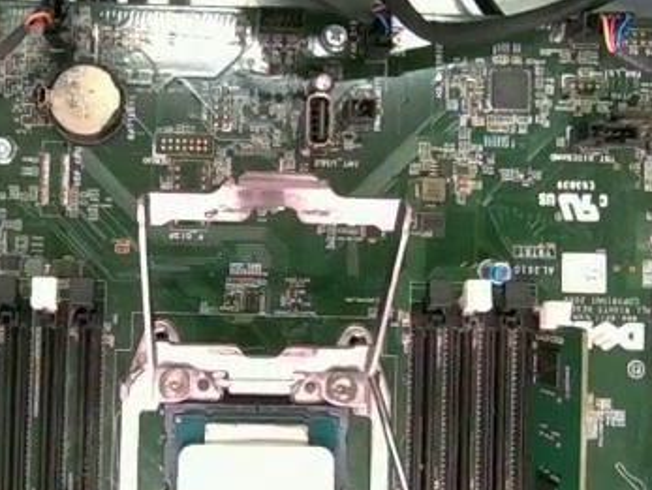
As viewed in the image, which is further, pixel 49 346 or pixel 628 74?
pixel 628 74

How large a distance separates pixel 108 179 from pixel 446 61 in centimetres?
10.5

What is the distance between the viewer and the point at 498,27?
217 mm

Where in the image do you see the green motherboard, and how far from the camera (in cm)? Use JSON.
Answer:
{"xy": [254, 275], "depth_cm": 21.3}

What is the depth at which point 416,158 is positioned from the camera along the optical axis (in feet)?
0.728

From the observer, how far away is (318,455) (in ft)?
0.674

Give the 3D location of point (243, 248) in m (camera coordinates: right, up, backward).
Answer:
(-0.024, -0.001, -0.213)

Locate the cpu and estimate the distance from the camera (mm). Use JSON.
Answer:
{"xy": [239, 487], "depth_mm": 201}

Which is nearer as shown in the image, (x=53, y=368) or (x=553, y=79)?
(x=53, y=368)

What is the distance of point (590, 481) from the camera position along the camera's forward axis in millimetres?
226

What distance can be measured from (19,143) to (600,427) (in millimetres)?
187

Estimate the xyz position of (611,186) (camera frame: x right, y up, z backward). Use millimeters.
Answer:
(83, 17, -230)

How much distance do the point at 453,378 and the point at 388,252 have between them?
0.132ft

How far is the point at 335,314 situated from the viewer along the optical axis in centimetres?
21.6

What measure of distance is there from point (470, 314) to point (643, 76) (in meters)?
0.092

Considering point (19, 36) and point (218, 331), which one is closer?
point (19, 36)

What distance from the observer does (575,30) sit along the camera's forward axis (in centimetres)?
22.9

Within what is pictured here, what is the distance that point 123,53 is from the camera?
0.690 feet

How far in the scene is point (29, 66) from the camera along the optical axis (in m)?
0.206
